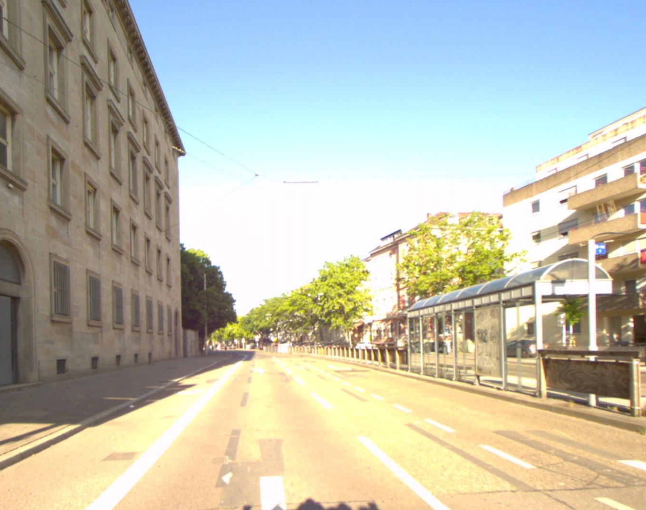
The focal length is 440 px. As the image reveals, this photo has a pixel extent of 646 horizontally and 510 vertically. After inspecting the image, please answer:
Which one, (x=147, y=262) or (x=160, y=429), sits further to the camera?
(x=147, y=262)

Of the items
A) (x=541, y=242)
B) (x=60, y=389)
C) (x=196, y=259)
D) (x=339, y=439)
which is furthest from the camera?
(x=196, y=259)

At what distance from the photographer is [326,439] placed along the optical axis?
6914mm

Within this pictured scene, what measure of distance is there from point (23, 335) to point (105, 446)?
8.53 metres

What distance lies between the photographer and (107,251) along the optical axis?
20475 millimetres

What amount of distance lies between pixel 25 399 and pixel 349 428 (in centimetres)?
909

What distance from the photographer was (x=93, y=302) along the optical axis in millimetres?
17923

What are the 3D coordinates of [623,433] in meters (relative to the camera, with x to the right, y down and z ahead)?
(4.56, 2.79, 7.07)

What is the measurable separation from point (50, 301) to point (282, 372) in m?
11.7

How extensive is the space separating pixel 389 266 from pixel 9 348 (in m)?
59.6

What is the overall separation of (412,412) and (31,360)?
11.7m

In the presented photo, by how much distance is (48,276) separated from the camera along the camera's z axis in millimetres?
14294

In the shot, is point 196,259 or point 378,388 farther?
point 196,259

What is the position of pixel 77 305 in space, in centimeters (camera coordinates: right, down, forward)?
(-1005, 191, 1639)

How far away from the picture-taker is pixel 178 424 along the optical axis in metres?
8.27

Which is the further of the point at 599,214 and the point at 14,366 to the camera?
the point at 599,214

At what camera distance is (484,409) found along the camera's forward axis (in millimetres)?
9996

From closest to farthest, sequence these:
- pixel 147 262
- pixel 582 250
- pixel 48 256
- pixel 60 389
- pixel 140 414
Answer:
pixel 140 414
pixel 60 389
pixel 48 256
pixel 147 262
pixel 582 250

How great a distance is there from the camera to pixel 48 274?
14277mm

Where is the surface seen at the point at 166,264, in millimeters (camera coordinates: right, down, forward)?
(-12744, 640, 34026)

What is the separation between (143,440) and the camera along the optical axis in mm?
6792

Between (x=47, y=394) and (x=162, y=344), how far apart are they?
19.6 m

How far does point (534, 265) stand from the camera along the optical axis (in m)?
44.1
